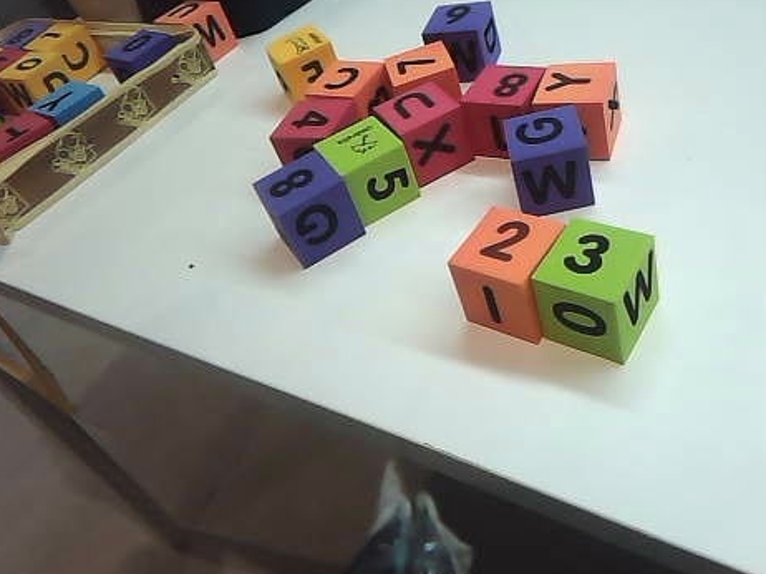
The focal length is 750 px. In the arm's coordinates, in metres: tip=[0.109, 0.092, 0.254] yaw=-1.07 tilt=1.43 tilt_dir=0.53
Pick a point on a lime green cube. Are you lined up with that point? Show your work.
Lime green cube: at (596, 289)
Going straight down, the gripper lands: below the image
Offset right in the image ≈ 0.023 m
Offset up in the image ≈ 0.227 m
Image right, in the arm's axes = (cos(yaw), sin(yaw)) = (cos(-1.07), sin(-1.07)) = (0.480, -0.877)
Image up, in the arm's axes = (-sin(yaw), cos(yaw)) = (0.877, 0.480)
Move = offset right × image right + offset up × image up = 0.023 × (0.480, -0.877) + 0.227 × (0.877, 0.480) = (0.210, 0.089) m
Target = tip + move = (0.109, 0.092) + (0.210, 0.089) = (0.319, 0.181) m
Length of the move = √(0.210² + 0.089²) = 0.228 m
Lined up (within 0.02 m)? 0.228 ≥ 0.02, so no
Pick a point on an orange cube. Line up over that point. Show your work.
Orange cube: at (504, 271)
Going straight down, the gripper lands: below the image
Offset right in the image ≈ -0.024 m
Offset up in the image ≈ 0.248 m
Image right, in the arm's axes = (cos(yaw), sin(yaw)) = (cos(-1.07), sin(-1.07)) = (0.480, -0.877)
Image up, in the arm's axes = (-sin(yaw), cos(yaw)) = (0.877, 0.480)
Move = offset right × image right + offset up × image up = -0.024 × (0.480, -0.877) + 0.248 × (0.877, 0.480) = (0.206, 0.140) m
Target = tip + move = (0.109, 0.092) + (0.206, 0.140) = (0.315, 0.232) m
Length of the move = √(0.206² + 0.140²) = 0.249 m
Lined up before the move (within 0.02 m)? 0.249 ≥ 0.02, so no
